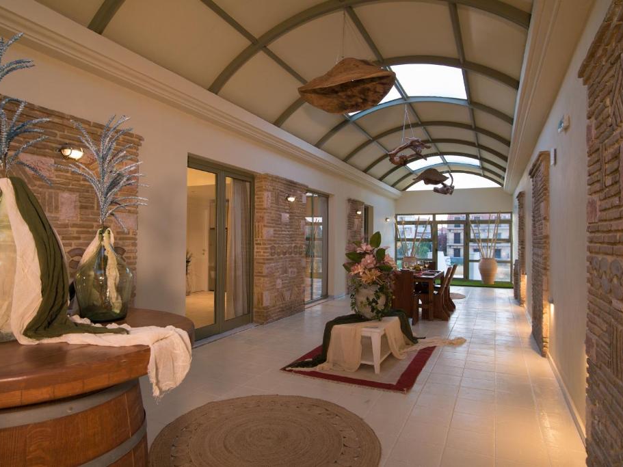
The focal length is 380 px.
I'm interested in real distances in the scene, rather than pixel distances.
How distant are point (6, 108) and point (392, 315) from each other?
4.23 meters

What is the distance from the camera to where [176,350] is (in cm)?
122

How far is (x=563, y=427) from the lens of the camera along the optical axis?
291 cm

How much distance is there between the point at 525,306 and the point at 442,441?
6.11m

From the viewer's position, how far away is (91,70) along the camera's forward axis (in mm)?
3556

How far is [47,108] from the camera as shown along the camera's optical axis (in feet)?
10.7

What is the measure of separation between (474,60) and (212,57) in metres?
3.27

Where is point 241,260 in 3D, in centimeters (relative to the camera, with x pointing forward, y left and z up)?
(598, 111, -42)

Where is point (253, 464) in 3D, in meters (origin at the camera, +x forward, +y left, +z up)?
(2.33, 0.36, -1.41)

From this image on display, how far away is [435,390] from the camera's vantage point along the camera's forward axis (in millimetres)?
3571

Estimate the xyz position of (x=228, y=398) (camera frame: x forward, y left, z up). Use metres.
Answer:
(3.27, 0.72, -1.41)

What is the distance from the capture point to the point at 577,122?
3.05 metres

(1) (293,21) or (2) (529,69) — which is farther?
(1) (293,21)

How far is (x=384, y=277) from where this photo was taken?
170 inches

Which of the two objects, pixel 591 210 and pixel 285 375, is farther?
pixel 285 375

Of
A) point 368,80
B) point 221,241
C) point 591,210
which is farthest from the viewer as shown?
point 221,241

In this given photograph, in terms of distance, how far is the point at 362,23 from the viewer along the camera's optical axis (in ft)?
15.3

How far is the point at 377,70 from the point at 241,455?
2.77m

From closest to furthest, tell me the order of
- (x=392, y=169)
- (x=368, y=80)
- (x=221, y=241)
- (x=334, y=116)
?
(x=368, y=80) → (x=221, y=241) → (x=334, y=116) → (x=392, y=169)

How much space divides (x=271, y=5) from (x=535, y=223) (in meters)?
4.49

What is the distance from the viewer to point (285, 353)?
4657 millimetres

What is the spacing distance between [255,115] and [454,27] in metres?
2.83
